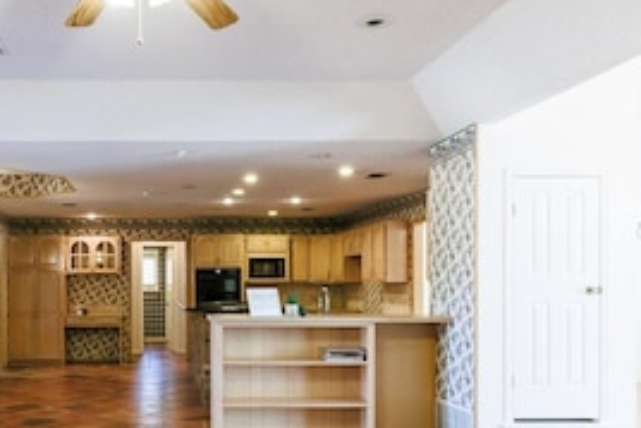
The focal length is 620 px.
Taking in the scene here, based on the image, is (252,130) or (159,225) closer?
(252,130)

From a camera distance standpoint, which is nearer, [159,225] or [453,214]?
[453,214]

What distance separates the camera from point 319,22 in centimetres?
380

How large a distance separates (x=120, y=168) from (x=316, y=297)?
5.30m

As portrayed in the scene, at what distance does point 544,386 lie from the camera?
4870 mm

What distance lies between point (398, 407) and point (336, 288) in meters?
5.25

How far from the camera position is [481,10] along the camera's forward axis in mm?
3866

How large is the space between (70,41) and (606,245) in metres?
3.94

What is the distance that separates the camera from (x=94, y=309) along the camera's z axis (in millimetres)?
9827

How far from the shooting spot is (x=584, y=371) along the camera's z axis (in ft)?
16.3

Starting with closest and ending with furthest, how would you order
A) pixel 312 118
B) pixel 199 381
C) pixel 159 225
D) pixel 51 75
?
pixel 51 75, pixel 312 118, pixel 199 381, pixel 159 225

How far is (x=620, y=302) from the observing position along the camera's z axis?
5.08m

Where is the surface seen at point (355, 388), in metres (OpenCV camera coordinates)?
(0.24, 1.41, 5.06)

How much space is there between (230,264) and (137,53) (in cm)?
616

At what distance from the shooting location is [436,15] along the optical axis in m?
3.87

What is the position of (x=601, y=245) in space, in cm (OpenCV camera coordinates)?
(188, 27, 508)

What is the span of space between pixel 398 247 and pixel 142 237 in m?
4.23

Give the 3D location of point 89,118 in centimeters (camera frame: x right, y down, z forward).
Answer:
(-175, -72, 454)

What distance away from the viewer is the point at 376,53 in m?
4.40

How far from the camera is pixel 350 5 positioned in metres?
3.62

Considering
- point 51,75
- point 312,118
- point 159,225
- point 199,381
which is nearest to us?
point 51,75

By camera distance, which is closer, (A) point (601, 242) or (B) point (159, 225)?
(A) point (601, 242)

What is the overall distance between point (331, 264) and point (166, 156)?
205 inches
